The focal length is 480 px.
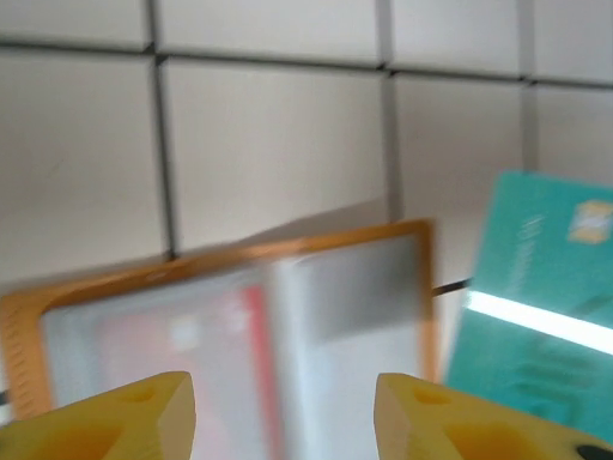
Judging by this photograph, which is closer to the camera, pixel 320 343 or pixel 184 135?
pixel 184 135

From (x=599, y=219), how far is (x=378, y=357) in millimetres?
95

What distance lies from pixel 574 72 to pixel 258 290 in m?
0.23

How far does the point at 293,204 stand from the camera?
0.18 metres

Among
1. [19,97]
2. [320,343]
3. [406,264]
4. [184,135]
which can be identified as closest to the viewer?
[19,97]

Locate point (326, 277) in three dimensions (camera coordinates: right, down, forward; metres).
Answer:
(0.007, 0.018, 0.182)

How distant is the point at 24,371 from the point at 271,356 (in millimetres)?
76

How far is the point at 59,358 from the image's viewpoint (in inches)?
5.16

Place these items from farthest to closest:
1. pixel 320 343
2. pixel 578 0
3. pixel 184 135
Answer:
pixel 578 0
pixel 320 343
pixel 184 135

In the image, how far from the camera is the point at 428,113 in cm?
21.6

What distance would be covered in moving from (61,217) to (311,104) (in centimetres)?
9.8

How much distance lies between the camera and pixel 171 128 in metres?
0.15

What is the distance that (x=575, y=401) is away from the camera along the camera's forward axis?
146mm

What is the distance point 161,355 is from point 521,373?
111 millimetres

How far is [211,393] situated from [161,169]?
0.243 ft

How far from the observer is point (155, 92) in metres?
0.15

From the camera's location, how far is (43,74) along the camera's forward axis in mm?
131

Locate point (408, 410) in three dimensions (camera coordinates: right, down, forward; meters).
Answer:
(0.016, 0.028, 0.076)

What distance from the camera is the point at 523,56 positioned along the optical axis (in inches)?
9.93

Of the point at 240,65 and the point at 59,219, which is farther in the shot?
the point at 240,65

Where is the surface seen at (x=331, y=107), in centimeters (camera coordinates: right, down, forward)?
(1.0, -4.8, 18.7)

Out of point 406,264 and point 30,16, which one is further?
point 406,264

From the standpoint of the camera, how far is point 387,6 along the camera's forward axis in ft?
0.66
